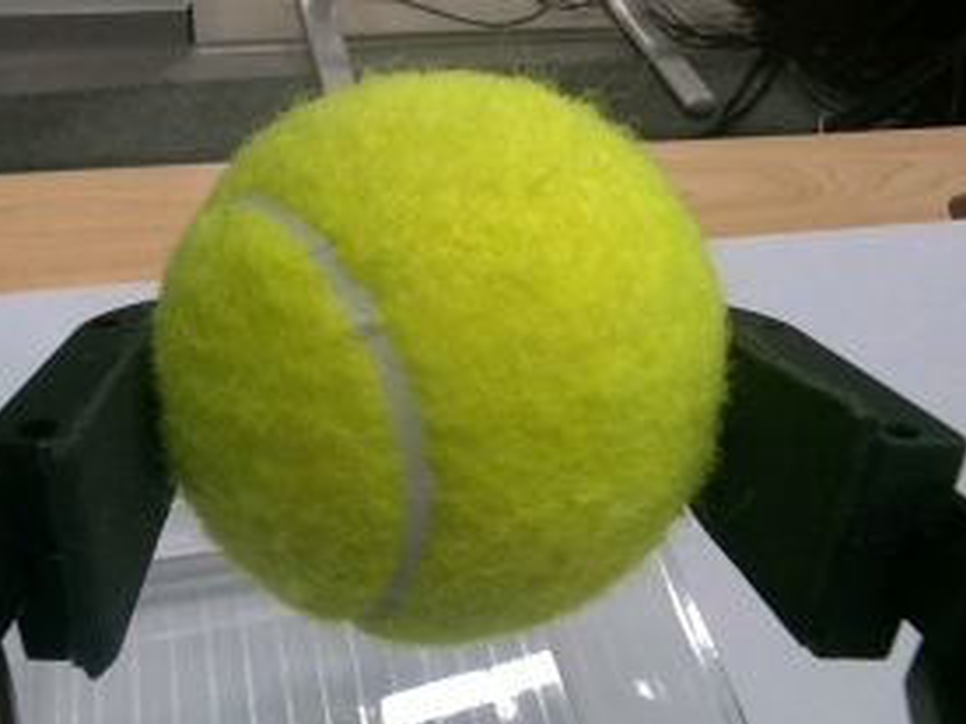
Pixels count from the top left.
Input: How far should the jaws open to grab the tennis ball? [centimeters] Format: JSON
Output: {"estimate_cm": 6.6}
